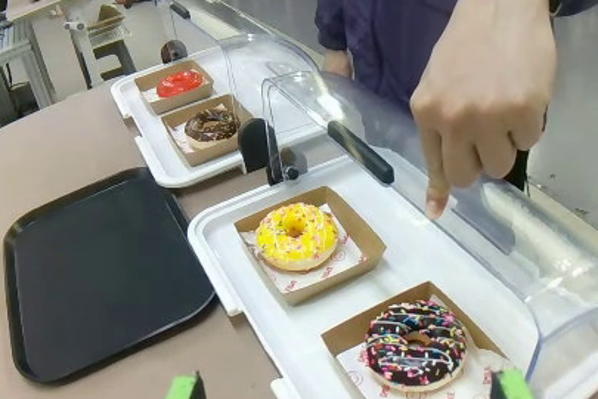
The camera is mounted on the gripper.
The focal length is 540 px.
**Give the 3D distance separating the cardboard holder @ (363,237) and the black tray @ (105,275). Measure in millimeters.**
322

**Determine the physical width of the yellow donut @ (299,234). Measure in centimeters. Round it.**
9

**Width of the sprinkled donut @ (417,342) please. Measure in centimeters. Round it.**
9

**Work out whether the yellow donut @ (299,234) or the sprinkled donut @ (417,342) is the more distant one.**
yellow donut

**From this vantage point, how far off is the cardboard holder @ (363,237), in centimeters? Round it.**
58

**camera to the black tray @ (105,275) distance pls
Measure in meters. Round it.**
0.63

